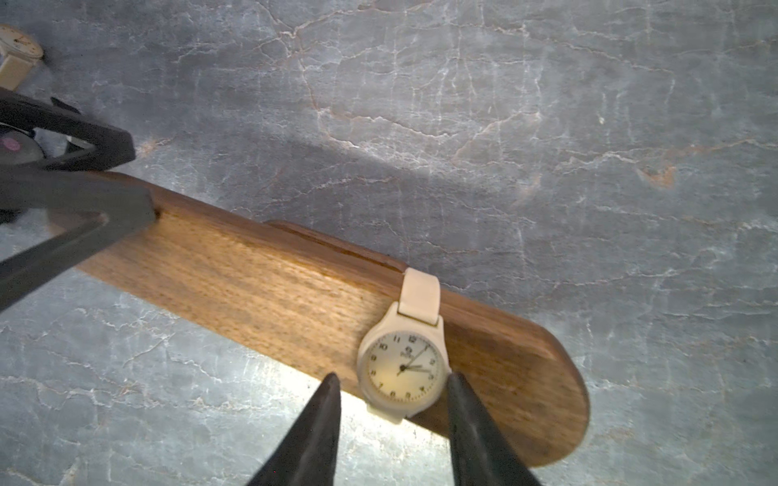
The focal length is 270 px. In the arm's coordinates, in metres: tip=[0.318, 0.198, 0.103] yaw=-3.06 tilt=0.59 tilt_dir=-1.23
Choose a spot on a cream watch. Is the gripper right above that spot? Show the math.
Cream watch: at (402, 365)
Where the gripper would land: (392, 391)
Offset right in the image ≈ 0.004 m
Offset up in the image ≈ 0.011 m
Image right, in the arm's axes = (cos(yaw), sin(yaw)) = (cos(-3.06), sin(-3.06)) = (-0.997, -0.082)
Image up, in the arm's axes = (-sin(yaw), cos(yaw)) = (0.082, -0.997)
Move = offset right × image right + offset up × image up = 0.004 × (-0.997, -0.082) + 0.011 × (0.082, -0.997) = (-0.003, -0.011) m
New position = tip + move = (0.318, 0.198) + (-0.003, -0.011) = (0.315, 0.187) m
Distance to move = √((-0.003)² + (-0.011)²) = 0.011 m
Lined up (within 0.02 m)? 0.011 < 0.02, so yes
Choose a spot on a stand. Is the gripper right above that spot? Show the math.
Stand: at (270, 290)
Where the gripper would land: (392, 391)
Offset right in the image ≈ -0.049 m
Offset up in the image ≈ 0.031 m
Image right, in the arm's axes = (cos(yaw), sin(yaw)) = (cos(-3.06), sin(-3.06)) = (-0.997, -0.082)
Image up, in the arm's axes = (-sin(yaw), cos(yaw)) = (0.082, -0.997)
Move = offset right × image right + offset up × image up = -0.049 × (-0.997, -0.082) + 0.031 × (0.082, -0.997) = (0.051, -0.027) m
New position = tip + move = (0.318, 0.198) + (0.051, -0.027) = (0.369, 0.171) m
Distance to move = √(0.051² + (-0.027)²) = 0.058 m
Lined up (within 0.02 m)? 0.058 ≥ 0.02, so no
